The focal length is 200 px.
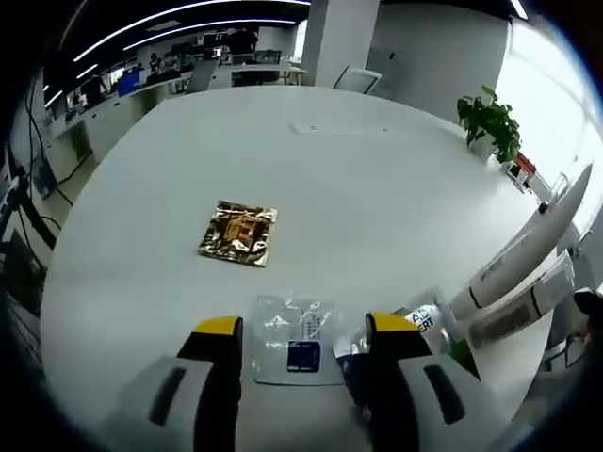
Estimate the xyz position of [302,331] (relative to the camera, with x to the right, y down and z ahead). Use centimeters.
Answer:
(-0.2, 7.6, 12.6)

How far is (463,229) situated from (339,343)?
9.60 inches

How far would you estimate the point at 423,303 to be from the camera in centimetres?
14.3

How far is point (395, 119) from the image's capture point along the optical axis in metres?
0.556

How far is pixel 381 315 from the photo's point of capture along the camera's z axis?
94 mm

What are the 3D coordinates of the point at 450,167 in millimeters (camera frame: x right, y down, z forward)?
(352, -140, 371)

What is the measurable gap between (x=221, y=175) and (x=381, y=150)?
0.285 m

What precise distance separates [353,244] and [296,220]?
0.197 feet

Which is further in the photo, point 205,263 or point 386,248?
point 386,248

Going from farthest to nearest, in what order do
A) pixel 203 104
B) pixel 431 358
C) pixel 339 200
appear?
pixel 203 104 > pixel 339 200 > pixel 431 358

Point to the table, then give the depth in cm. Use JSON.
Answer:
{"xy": [377, 188], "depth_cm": 25.0}

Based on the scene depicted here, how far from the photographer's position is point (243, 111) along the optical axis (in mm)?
410

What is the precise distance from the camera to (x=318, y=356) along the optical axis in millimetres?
114

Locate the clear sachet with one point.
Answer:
(294,327)

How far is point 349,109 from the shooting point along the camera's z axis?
51.8 centimetres

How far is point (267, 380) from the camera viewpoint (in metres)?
0.099

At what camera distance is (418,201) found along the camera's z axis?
0.246 meters

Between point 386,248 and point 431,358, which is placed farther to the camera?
point 386,248

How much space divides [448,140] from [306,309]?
0.800m
